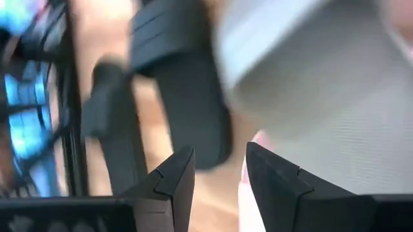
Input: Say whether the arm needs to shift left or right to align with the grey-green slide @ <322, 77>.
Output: right
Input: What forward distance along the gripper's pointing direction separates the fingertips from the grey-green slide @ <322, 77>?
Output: about 2.5cm
